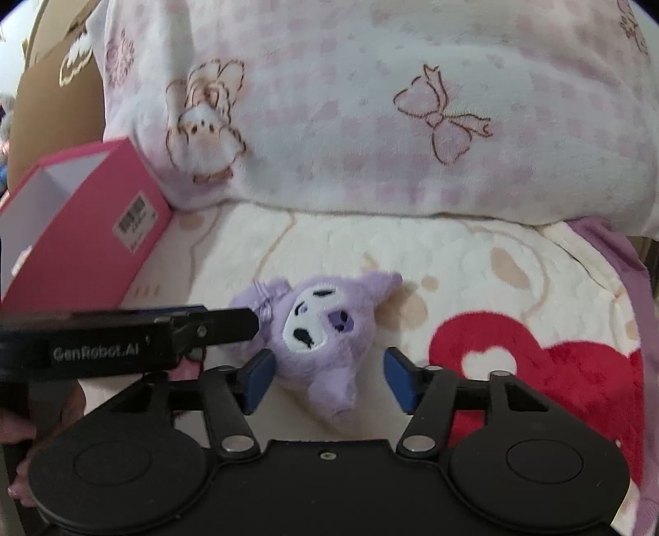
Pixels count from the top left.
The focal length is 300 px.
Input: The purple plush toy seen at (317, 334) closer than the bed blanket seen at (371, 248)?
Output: Yes.
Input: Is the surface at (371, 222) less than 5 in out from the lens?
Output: No.
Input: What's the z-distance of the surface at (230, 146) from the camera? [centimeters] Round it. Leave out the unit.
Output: 24
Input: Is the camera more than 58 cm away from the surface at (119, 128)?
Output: No.
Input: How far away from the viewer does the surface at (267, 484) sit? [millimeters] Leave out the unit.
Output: 46
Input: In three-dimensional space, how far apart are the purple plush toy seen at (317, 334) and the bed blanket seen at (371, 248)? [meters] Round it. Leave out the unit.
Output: 0.11
